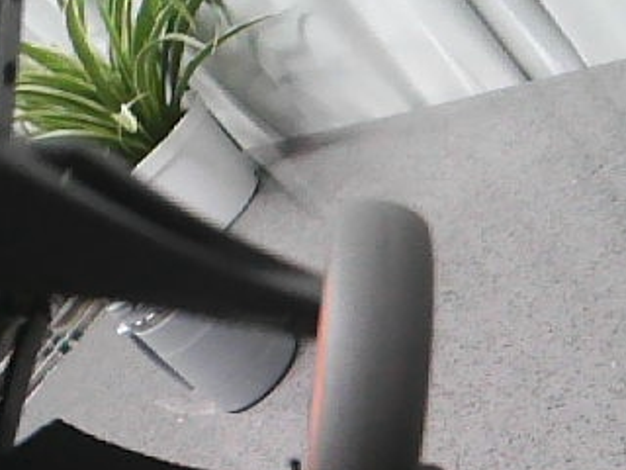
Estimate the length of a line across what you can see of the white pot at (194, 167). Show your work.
Physical size ≈ 12.3 cm
Edges: (166, 138), (244, 206)
Size in pixels = √((244 - 166)² + (206 - 138)²) = 103 px
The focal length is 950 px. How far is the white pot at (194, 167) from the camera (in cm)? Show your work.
Distance from the camera = focal length × physical size / size in pixels = 950 × 12.3 / 103 = 113.4 cm
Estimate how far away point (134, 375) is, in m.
1.03
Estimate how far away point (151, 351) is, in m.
0.78
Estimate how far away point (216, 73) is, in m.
1.20
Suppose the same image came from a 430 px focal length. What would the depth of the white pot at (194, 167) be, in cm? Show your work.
Distance from the camera = focal length × physical size / size in pixels = 430 × 12.3 / 103 = 51.3 cm
